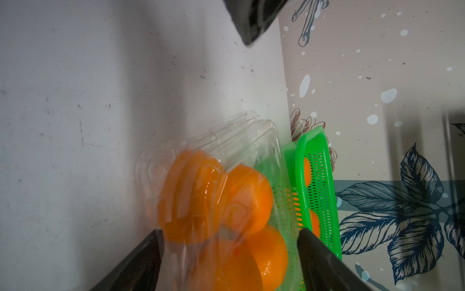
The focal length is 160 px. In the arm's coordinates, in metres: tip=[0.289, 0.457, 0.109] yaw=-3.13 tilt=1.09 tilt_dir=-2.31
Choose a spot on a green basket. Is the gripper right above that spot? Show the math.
Green basket: pixel (315, 197)
Spot straight below the gripper: (151, 217)
Offset right in the image ≈ 0.429 m
Offset up in the image ≈ 0.001 m
Image right, in the arm's axes = (cos(yaw), sin(yaw)) = (cos(-3.13), sin(-3.13)) = (-1.000, -0.012)
Image up, in the arm's axes = (-sin(yaw), cos(yaw)) = (0.012, -1.000)
Move = offset right · image right + offset up · image up = 0.429 · (-1.000, -0.012) + 0.001 · (0.012, -1.000) = (-0.429, -0.006) m
Goal = tip + move = (0.289, 0.457) + (-0.429, -0.006) = (-0.140, 0.451) m
Length of the move = √((-0.429)² + (-0.006)²) = 0.429 m
Lined up (within 0.02 m)? 0.429 ≥ 0.02, so no
